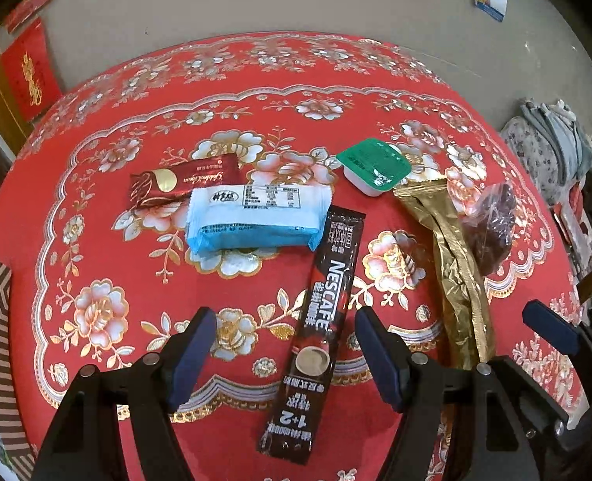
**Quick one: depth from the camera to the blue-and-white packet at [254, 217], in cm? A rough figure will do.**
Approx. 13cm.

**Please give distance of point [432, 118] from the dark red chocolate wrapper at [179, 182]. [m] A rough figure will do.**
Approx. 0.30m.

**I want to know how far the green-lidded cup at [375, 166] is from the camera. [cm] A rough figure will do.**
Approx. 16cm.

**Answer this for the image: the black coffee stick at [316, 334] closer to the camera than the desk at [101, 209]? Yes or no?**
Yes.

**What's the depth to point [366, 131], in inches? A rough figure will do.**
Approx. 8in.

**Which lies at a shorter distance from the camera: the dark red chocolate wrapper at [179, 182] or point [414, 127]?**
The dark red chocolate wrapper at [179, 182].

